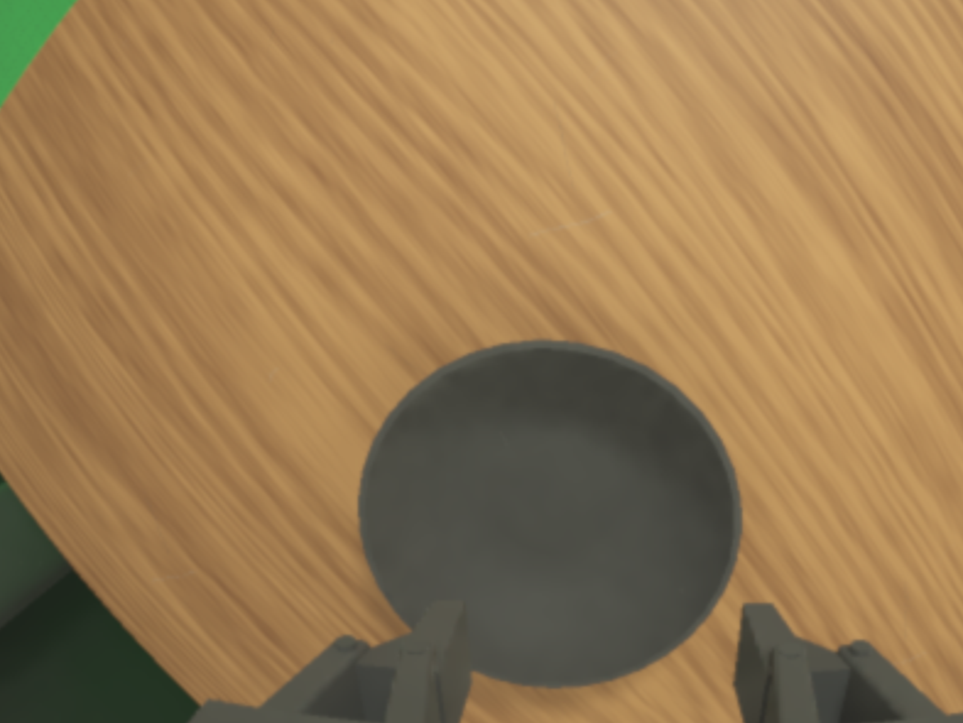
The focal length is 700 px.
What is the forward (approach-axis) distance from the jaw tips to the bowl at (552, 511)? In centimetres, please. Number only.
13.8
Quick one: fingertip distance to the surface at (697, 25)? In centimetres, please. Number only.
22.7
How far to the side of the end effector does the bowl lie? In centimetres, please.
left 2.2
